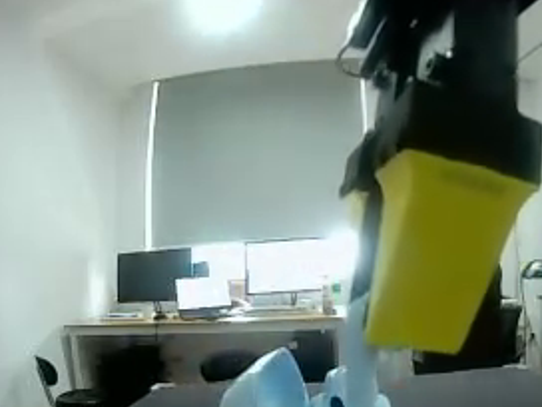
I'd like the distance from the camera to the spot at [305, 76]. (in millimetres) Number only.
2965
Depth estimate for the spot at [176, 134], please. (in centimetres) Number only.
307.0
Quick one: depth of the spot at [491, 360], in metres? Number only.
1.346
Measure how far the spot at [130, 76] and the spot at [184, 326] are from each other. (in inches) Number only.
76.8
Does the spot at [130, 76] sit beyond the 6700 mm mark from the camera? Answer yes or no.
No.
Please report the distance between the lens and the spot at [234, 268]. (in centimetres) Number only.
262.6
